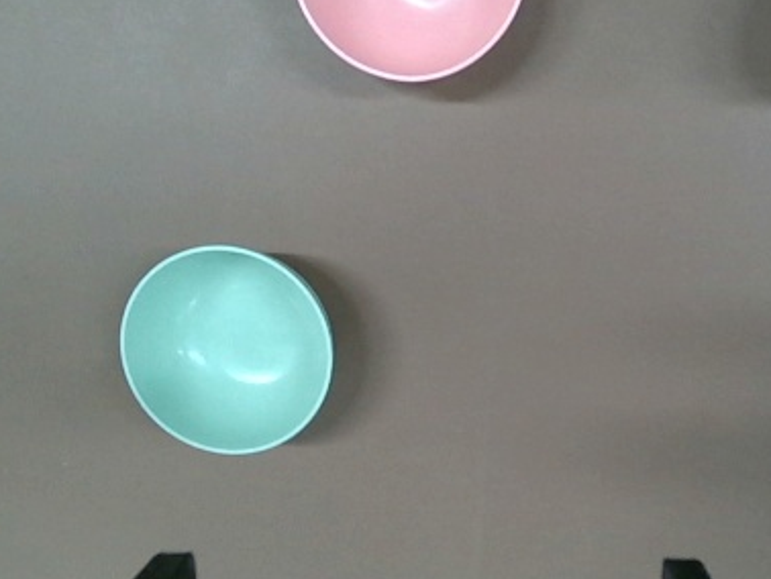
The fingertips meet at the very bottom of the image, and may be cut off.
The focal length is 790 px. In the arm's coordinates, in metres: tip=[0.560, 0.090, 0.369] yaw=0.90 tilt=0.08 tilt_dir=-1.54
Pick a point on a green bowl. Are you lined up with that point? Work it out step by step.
Green bowl: pixel (227, 345)
Where the gripper would land: (500, 285)
Error right in the image ≈ -0.189 m
Error up in the image ≈ -0.042 m
Image right, in the arm's axes = (cos(yaw), sin(yaw)) = (cos(0.90), sin(0.90)) = (0.622, 0.783)
Image up, in the arm's axes = (-sin(yaw), cos(yaw)) = (-0.783, 0.622)
Move = error right × image right + error up × image up = -0.189 × (0.622, 0.783) + (-0.042) × (-0.783, 0.622) = (-0.085, -0.174) m
Target = tip + move = (0.560, 0.090) + (-0.085, -0.174) = (0.475, -0.084) m
Length of the move = √((-0.085)² + (-0.174)²) = 0.194 m
Lined up (within 0.02 m)? 0.194 ≥ 0.02, so no
